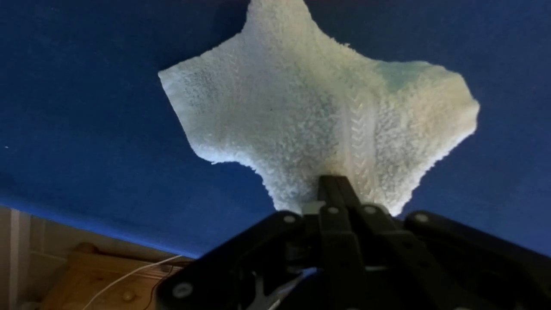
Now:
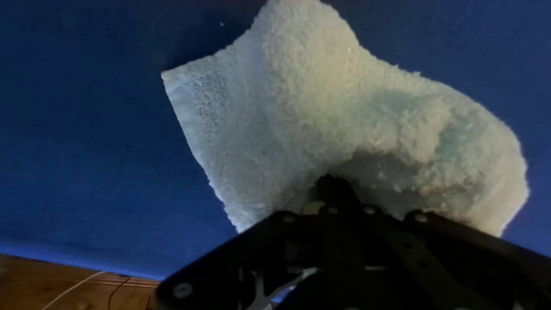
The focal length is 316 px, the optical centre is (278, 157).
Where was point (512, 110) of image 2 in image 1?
[507, 107]
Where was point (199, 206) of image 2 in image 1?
[218, 191]
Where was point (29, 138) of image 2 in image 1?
[87, 132]
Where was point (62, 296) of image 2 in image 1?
[111, 286]
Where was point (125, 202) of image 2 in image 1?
[159, 185]
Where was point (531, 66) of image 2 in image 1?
[524, 66]
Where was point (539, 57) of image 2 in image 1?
[531, 57]
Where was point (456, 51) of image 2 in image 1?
[446, 54]
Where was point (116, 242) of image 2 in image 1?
[151, 219]
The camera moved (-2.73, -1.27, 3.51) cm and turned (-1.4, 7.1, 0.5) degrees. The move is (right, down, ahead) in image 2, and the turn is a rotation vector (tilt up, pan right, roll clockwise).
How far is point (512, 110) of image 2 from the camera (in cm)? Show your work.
Same point in image 1: (507, 107)
Lens distortion: small
Corrected for the turn = (507, 107) rotated by (1.4, -7.1, -0.5) degrees = (452, 101)
Shift in x = 452 - 512 = -60 px
Pixels from centre = 452 - 278 = 174 px
Depth = (focal length * move right - pixels from centre * move ahead) / shift = (316 * (-2.73) - 174 * 3.51) / (-60) = (-862.68 - 610.74) / (-60) = -1473.42 / (-60) = 24.6 cm
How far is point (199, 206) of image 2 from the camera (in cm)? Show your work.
Same point in image 1: (218, 191)
Lens distortion: small
Corrected for the turn = (218, 191) rotated by (1.4, -7.1, -0.5) degrees = (177, 185)
Shift in x = 177 - 199 = -22 px
Pixels from centre = 177 - 278 = -101 px
Depth = (focal length * move right - pixels from centre * move ahead) / shift = (316 * (-2.73) - (-101) * 3.51) / (-22) = (-862.68 - (-354.51)) / (-22) = -508.17 / (-22) = 23.1 cm
